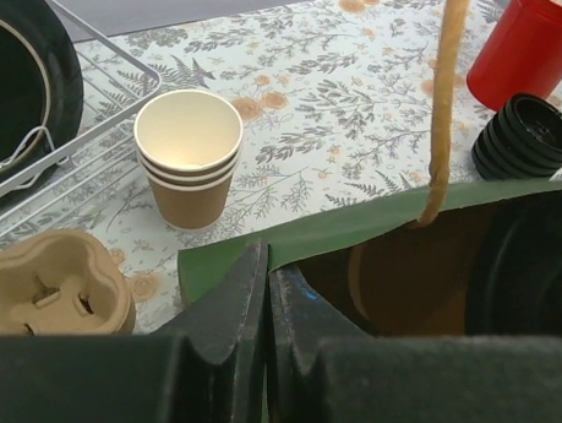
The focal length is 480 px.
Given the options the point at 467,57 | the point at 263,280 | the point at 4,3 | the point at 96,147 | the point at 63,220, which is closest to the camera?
the point at 263,280

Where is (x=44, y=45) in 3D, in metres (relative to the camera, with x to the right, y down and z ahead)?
(-0.206, -0.144, 0.407)

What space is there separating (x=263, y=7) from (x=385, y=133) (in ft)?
0.967

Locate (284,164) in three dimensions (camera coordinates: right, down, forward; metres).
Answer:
(0.004, -0.051, 0.531)

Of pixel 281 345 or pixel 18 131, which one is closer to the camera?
pixel 281 345

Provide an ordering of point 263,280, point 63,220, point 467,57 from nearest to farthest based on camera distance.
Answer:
point 263,280 < point 63,220 < point 467,57

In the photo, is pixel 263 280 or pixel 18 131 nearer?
pixel 263 280

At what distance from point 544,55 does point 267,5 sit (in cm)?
38.7

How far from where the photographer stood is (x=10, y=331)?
0.337 metres

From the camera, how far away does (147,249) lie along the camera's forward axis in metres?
0.450

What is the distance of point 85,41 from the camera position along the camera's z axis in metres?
0.620

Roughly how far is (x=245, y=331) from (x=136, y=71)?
0.565m

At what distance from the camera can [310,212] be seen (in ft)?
1.638

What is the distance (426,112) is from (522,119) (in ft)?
0.389

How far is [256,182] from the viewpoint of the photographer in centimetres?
51.3

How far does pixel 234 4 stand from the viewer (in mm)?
689

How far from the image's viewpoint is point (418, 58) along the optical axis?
26.58 inches

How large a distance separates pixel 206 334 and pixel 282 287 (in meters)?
0.028

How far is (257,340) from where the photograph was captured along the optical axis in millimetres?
81

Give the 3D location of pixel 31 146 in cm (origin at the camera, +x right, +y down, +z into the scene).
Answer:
(-21.8, -5.7, 41.1)

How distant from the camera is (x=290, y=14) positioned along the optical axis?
0.696m

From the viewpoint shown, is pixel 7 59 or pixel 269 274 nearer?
pixel 269 274

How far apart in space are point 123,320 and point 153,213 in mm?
158
